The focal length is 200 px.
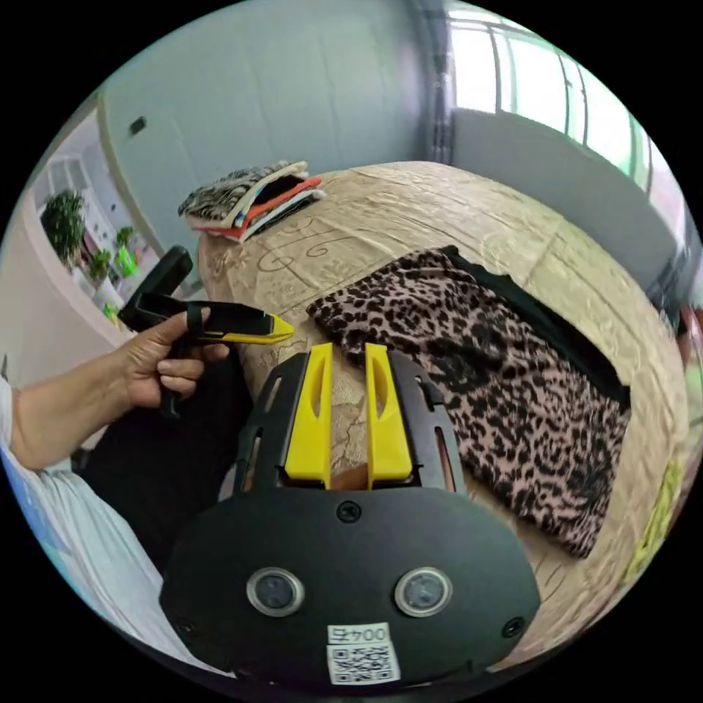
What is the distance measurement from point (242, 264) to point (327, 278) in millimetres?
313

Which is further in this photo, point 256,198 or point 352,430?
point 256,198

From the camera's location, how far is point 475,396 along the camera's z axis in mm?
278

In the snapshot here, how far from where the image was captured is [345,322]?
35.7 centimetres

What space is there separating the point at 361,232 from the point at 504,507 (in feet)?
2.378

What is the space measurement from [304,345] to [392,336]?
0.159 meters

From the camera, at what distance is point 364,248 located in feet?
1.664

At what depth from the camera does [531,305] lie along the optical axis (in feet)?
1.156

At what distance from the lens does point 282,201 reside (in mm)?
651

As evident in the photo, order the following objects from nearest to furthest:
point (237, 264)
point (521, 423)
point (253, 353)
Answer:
point (521, 423), point (253, 353), point (237, 264)

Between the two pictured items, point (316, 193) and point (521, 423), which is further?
point (316, 193)

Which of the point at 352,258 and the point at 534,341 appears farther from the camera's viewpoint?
the point at 352,258

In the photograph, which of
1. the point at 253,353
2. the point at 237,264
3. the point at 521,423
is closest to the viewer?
the point at 521,423

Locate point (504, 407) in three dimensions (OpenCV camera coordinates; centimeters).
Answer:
(24.3, 8.7, 26.3)

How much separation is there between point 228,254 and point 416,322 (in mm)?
655

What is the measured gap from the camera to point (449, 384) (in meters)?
0.289

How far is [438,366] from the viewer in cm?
30.6

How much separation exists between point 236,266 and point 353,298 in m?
0.421

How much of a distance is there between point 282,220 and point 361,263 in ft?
1.516

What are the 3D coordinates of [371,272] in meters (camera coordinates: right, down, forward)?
(0.045, -0.183, 0.451)

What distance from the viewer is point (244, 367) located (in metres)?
0.374

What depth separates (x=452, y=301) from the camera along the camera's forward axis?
37.5cm

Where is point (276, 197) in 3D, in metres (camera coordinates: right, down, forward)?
(-0.288, -0.588, 0.628)
